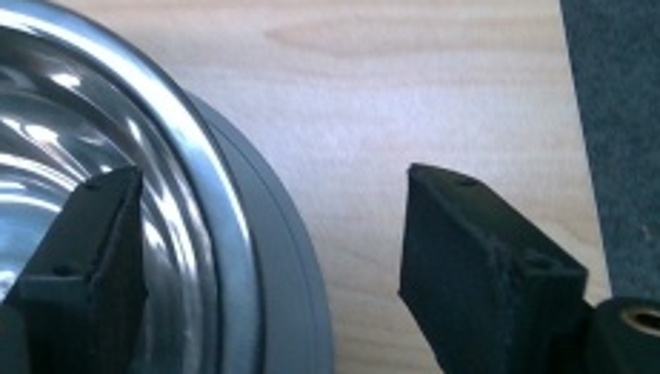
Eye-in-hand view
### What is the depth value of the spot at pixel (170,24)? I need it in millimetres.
178 millimeters.

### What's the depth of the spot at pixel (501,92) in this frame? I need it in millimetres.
182 millimeters.

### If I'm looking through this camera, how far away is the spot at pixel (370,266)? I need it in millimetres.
166 millimeters.

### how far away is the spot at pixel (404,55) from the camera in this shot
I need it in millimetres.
183 millimeters.

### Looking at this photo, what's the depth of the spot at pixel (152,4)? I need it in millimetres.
180 millimeters.

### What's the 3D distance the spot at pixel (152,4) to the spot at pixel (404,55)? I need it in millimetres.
76 millimeters.

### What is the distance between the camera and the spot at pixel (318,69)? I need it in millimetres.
179 millimeters.

